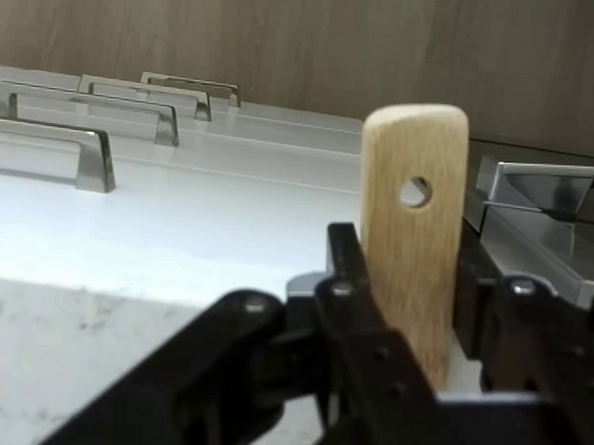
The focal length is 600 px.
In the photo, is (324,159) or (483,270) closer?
(483,270)

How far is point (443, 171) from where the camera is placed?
148 mm

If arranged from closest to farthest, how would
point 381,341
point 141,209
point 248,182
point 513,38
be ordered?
point 381,341 < point 141,209 < point 248,182 < point 513,38

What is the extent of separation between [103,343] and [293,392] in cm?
6.7

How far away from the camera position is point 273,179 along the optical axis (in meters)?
0.418

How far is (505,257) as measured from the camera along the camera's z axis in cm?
33.8

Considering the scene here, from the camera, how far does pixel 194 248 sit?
0.252 metres

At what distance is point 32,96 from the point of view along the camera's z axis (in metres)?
0.484

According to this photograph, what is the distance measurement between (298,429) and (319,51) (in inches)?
38.37

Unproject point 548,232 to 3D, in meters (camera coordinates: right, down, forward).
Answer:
(0.139, 0.005, 0.334)

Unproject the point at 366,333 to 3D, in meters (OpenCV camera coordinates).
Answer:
(0.012, 0.019, 0.105)

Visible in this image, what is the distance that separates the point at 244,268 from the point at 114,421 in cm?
10.3

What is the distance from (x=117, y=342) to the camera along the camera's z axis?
6.52 inches

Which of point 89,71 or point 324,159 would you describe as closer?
point 324,159

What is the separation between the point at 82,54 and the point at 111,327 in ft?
3.392

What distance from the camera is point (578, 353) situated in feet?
0.326

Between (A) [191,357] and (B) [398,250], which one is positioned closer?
(A) [191,357]

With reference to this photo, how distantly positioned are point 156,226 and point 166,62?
2.877 feet

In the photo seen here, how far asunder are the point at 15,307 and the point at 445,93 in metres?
1.017

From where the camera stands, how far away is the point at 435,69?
42.24 inches

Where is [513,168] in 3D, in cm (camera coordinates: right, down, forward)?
(14.0, -3.5, 38.7)

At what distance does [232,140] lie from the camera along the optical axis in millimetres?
567

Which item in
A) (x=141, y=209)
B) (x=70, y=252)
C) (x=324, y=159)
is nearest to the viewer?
(x=70, y=252)
